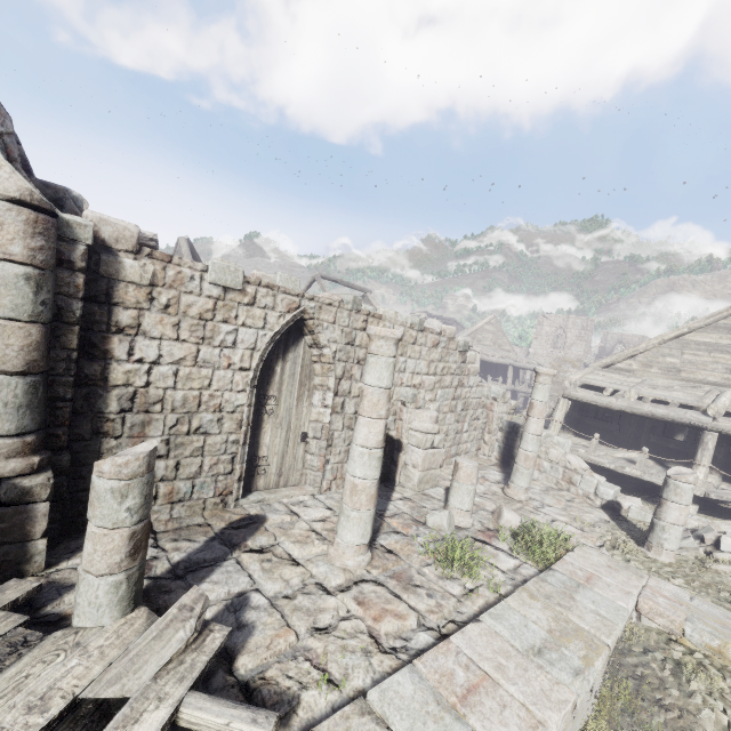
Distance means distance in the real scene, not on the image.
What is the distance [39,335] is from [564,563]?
9247 mm

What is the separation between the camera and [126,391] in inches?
228

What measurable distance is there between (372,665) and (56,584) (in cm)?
413

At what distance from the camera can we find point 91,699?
3.01m

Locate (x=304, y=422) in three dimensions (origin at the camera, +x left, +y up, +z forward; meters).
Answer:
(1.43, -1.32, 8.53)

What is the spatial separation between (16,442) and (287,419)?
14.7 ft

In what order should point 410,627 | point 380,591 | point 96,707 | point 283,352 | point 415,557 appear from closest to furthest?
1. point 96,707
2. point 410,627
3. point 380,591
4. point 415,557
5. point 283,352

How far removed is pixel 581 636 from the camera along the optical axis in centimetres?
493

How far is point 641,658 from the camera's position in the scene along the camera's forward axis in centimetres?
545

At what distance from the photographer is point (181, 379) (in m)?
6.32

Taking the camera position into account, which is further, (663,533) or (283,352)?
(663,533)

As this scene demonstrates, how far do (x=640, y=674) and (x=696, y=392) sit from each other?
11.9 m

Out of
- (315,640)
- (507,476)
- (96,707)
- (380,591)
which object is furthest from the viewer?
(507,476)

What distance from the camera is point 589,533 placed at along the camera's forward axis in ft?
31.0

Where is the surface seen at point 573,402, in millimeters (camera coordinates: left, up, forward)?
(-9348, -1665, 16391)

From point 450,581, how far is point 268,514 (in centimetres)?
361

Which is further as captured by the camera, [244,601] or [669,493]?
[669,493]

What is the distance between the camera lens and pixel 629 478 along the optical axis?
14.7 m

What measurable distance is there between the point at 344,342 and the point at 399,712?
21.3 ft

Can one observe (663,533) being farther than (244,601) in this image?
Yes

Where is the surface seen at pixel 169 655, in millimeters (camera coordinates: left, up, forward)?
(1801, -2663, 3361)

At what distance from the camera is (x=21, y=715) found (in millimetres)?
2773

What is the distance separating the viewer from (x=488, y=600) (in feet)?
19.1
